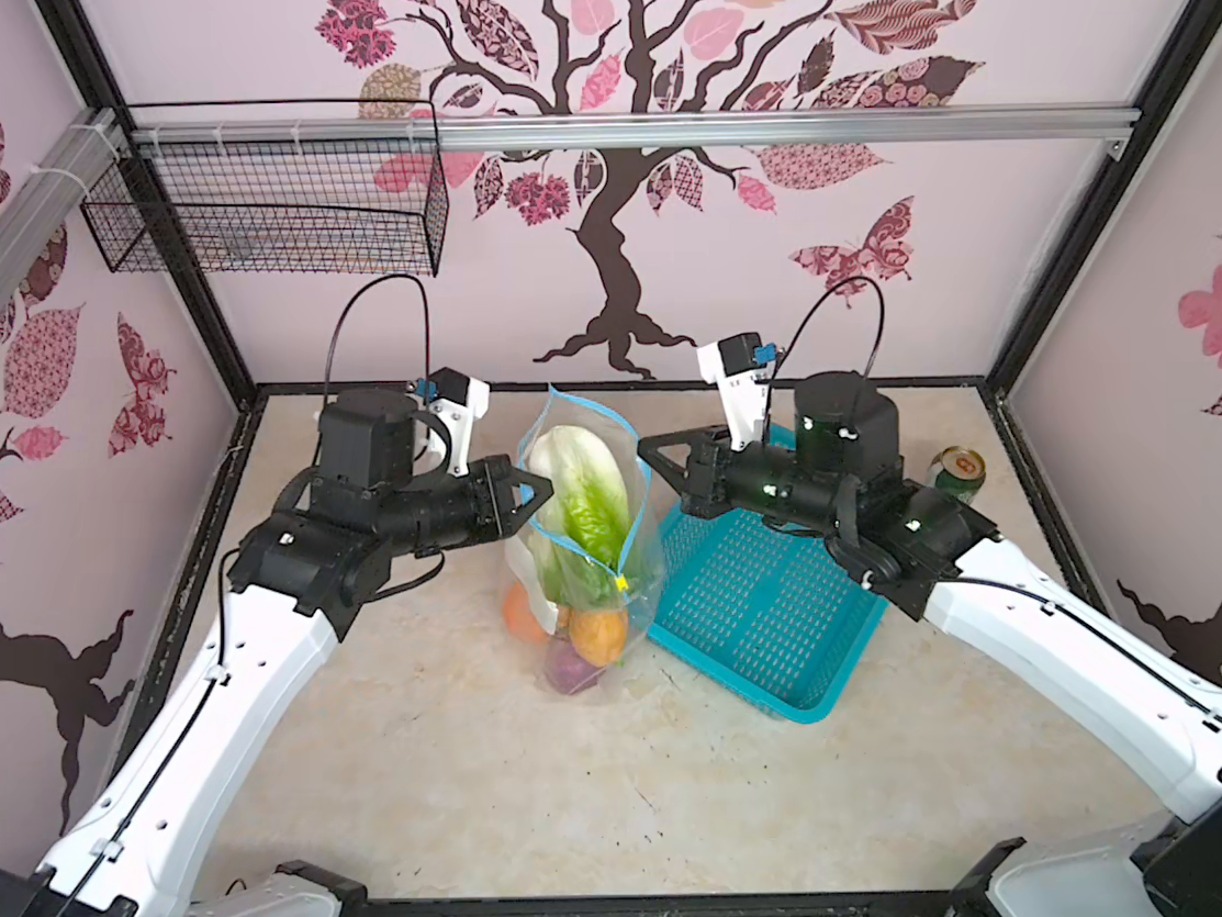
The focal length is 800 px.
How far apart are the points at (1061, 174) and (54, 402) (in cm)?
123.3
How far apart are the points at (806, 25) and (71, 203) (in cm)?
80.2
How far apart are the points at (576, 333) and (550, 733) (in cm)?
59.3
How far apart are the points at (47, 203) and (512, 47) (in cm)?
50.4
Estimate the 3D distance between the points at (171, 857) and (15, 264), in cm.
60.3
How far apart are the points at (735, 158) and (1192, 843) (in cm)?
83.3
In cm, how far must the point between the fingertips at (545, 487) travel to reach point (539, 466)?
4.6
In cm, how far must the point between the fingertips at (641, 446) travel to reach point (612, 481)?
6.1
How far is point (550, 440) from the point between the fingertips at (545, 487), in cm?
6.7
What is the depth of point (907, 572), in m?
0.54
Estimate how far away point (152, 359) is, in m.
1.03
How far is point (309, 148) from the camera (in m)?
0.93
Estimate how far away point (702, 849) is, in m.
0.82
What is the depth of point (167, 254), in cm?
104.7
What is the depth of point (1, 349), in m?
0.77
